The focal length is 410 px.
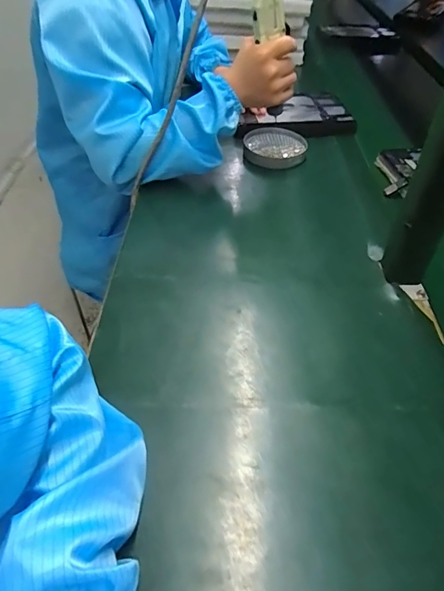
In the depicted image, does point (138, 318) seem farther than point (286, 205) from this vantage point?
No

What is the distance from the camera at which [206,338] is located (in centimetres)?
44.9

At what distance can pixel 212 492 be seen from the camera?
351mm

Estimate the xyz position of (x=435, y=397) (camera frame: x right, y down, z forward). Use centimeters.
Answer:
(21.2, 10.1, 40.2)

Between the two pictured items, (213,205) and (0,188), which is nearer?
(213,205)

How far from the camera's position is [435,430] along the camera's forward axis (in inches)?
14.97

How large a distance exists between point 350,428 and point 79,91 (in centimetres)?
54.1

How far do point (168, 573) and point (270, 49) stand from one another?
594 mm

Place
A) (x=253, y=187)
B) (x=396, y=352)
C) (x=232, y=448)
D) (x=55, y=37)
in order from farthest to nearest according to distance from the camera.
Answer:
(x=253, y=187)
(x=55, y=37)
(x=396, y=352)
(x=232, y=448)

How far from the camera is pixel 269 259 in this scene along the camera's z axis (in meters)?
0.54

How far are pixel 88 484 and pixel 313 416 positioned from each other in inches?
8.19

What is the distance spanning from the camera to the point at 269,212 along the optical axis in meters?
0.61

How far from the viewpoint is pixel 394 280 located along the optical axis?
1.633 ft

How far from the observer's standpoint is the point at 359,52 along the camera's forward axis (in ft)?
3.79

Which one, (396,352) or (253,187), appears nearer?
(396,352)

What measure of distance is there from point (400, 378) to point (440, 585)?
0.17 m

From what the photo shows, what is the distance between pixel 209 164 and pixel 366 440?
1.448 ft

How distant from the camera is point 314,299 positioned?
0.49 m

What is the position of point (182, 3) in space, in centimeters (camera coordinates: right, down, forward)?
(-6.7, -49.5, 67.0)

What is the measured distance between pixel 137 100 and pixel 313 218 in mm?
309

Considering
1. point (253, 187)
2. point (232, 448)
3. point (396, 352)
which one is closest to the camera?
point (232, 448)

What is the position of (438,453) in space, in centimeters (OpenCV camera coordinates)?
(19.5, 14.2, 36.7)

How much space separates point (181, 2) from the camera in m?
0.66
